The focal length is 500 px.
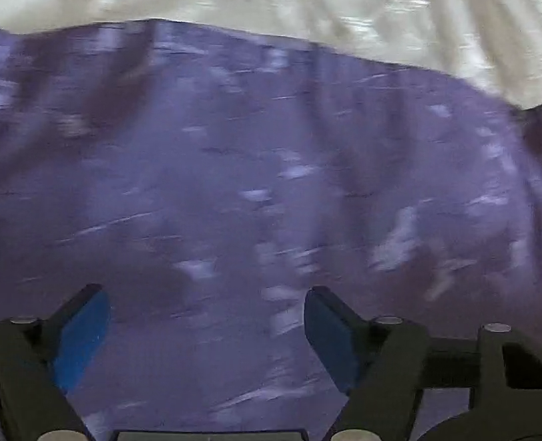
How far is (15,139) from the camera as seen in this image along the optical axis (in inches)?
7.13

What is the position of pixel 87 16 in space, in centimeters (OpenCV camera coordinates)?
(-11.5, -12.9, 27.8)

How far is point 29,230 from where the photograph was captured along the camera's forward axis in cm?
16.9

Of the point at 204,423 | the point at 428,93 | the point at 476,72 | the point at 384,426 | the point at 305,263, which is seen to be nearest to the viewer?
the point at 384,426

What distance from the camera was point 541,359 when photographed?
0.084 meters

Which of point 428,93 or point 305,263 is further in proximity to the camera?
point 428,93

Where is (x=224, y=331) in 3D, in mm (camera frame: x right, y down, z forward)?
(-16, 41, 178)

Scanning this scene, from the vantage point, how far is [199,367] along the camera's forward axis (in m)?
0.169

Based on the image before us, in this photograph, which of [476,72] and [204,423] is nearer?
[204,423]

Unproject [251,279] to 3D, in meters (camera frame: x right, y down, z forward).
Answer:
(-0.007, 0.023, 0.191)

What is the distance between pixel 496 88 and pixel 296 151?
0.232m

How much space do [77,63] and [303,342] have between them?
159 mm

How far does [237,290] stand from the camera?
187 millimetres

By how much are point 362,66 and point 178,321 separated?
0.185m

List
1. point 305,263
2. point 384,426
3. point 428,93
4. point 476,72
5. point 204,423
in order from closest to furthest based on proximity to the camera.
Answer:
point 384,426
point 204,423
point 305,263
point 428,93
point 476,72

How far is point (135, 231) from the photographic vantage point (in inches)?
7.25

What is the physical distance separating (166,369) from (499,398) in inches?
4.75

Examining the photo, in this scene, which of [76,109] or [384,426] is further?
[76,109]

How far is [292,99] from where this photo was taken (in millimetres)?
244

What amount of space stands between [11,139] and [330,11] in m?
0.263

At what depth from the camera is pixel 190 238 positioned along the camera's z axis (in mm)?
191

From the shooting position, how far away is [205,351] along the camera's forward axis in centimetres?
17.2

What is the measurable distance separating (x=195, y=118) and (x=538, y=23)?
42.9 cm
